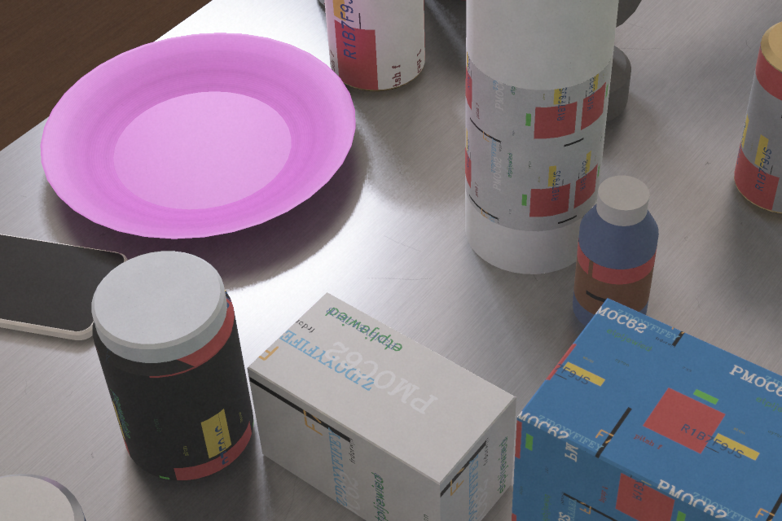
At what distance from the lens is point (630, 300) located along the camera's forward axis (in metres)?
0.817

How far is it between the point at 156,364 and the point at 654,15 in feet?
1.837

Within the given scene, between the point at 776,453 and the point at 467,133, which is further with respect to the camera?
the point at 467,133

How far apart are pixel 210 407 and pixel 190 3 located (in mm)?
1911

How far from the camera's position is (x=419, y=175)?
37.27 inches

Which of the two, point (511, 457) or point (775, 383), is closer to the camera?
point (775, 383)

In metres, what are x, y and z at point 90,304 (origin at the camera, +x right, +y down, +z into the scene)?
(-0.195, 0.028, 0.861)

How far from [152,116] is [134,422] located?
13.01 inches

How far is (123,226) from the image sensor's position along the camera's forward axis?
89.0 cm

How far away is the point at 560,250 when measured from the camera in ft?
2.835

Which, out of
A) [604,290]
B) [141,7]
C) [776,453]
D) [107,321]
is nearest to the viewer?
[776,453]

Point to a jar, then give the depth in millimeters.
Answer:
[173, 364], 697 millimeters

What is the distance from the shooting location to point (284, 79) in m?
1.008

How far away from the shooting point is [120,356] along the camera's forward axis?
697 millimetres

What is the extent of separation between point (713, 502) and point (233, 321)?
0.385 meters

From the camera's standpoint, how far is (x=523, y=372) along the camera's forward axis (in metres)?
0.819

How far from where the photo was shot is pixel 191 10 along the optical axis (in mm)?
2514

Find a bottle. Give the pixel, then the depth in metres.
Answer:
[616, 249], 0.786 metres

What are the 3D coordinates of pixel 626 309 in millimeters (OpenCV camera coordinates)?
(77, 16, 434)
